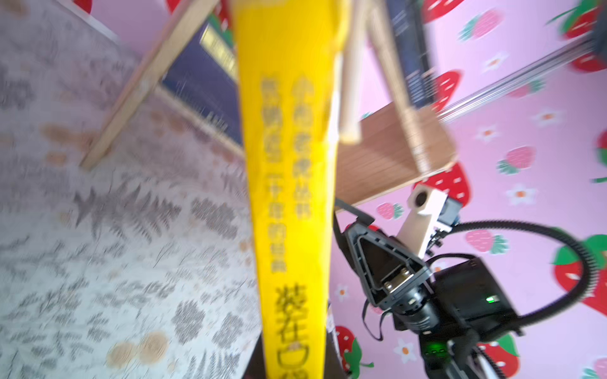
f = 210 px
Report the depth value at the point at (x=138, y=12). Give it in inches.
17.1 in
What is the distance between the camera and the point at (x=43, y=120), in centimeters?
31.0 cm
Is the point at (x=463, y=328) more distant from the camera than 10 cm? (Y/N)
Y
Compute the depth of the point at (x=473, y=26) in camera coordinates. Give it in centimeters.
55.4 cm
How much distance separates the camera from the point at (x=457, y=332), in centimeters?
26.3 cm
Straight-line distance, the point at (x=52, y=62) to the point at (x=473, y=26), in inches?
35.8 in
